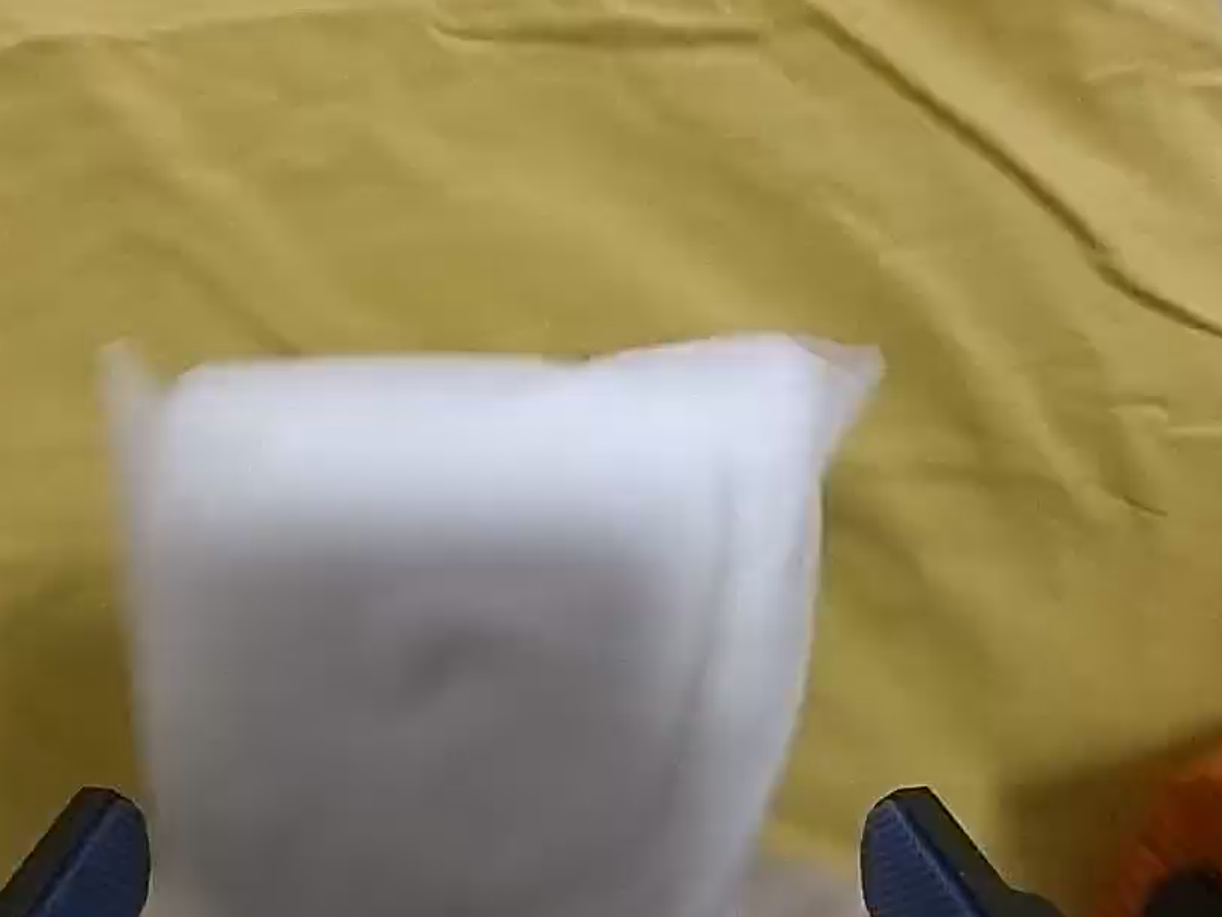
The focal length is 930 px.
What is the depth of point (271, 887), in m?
0.108
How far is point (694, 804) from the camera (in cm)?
10.7
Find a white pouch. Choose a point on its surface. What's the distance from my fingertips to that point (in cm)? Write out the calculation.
Where the fingertips would meet: at (492, 772), depth ≈ 13.1 cm
White pouch: at (473, 633), depth ≈ 10.0 cm
Ahead = object depth − fingertip depth = 10.0 − 13.1 = -3.1 cm
Right of the fingertips ≈ -0.2 cm
Down from the fingertips ≈ -2.4 cm
Straight-line distance = √(ahead² + right² + down²) = √((-3.1)² + (-0.2)² + (-2.4)²) = 3.9 cm
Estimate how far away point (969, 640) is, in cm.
14.8
